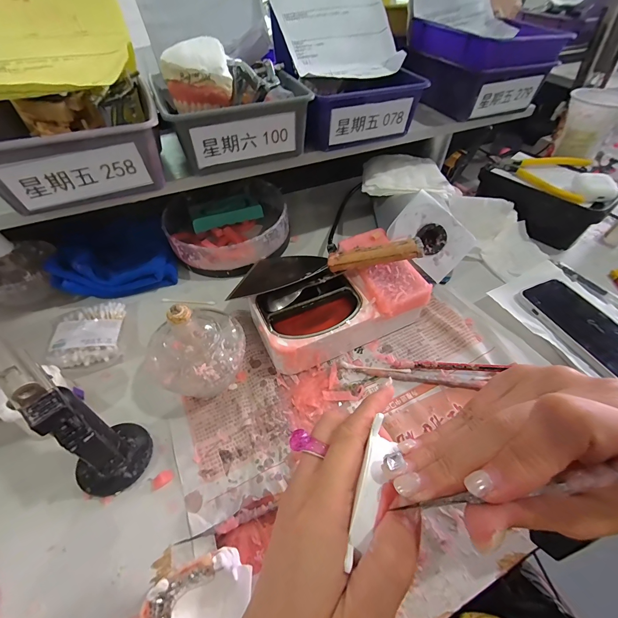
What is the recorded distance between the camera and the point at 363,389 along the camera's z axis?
0.326 metres

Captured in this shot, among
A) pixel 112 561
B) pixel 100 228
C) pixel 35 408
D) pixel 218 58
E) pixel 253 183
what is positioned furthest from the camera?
pixel 253 183

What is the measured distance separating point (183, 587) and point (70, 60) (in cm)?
49.4

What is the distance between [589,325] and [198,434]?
0.470 metres

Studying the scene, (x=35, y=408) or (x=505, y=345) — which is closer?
(x=35, y=408)

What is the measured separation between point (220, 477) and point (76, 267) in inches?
12.12

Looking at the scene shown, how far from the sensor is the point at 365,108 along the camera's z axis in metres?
0.363

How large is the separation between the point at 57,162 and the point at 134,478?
0.289 metres

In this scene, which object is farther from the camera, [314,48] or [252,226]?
[252,226]

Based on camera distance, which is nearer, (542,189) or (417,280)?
(417,280)

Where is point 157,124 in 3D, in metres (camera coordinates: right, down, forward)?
(-0.144, -0.175, 0.287)

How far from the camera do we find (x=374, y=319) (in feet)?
1.085

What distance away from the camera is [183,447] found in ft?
0.947

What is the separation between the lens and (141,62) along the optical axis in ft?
1.245

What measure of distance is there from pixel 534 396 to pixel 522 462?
0.050 metres

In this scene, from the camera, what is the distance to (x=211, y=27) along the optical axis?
1.270 feet

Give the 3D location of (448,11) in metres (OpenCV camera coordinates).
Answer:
(0.236, -0.505, 0.514)

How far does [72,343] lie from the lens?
333 millimetres

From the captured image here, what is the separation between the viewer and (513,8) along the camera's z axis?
2.284ft

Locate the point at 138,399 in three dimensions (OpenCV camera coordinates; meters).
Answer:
(-0.181, 0.096, 0.321)

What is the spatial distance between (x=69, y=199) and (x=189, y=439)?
0.856 ft

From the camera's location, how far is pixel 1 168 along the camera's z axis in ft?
0.845

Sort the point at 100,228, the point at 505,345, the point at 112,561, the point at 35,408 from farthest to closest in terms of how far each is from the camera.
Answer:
1. the point at 100,228
2. the point at 505,345
3. the point at 112,561
4. the point at 35,408
